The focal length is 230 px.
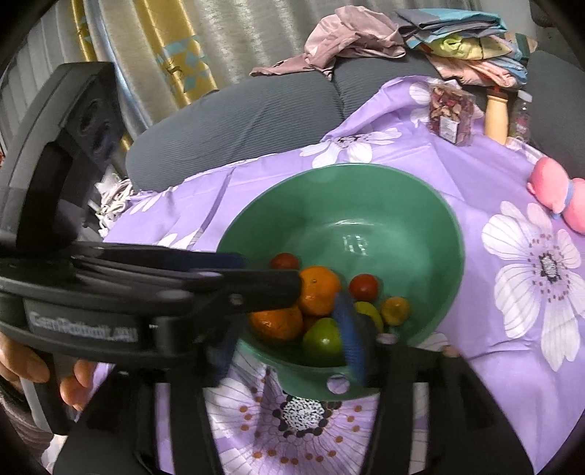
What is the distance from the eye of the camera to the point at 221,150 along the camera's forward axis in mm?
565

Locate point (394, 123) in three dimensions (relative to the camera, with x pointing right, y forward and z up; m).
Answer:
(0.240, 0.443, 0.274)

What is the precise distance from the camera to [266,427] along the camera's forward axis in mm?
118

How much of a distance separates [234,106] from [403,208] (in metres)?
0.512

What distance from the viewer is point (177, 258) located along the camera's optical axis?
12.9cm

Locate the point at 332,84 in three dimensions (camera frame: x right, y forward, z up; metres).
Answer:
(0.094, 0.449, 0.377)

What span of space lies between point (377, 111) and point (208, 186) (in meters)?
0.419

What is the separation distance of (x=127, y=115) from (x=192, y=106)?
0.618 m

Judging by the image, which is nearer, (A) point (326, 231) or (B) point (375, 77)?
(A) point (326, 231)

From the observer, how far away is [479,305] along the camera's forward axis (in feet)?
0.500

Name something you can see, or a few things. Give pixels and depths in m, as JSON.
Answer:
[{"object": "green apple", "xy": [324, 342], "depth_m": 0.140}, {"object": "green bowl", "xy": [366, 190], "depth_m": 0.229}]

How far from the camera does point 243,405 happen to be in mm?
130

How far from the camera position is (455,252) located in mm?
127

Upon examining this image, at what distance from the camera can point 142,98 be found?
0.746 meters

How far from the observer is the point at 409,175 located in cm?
18.4

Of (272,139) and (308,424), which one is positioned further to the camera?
(272,139)

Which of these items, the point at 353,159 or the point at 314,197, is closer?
the point at 314,197

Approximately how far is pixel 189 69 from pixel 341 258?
3.456ft
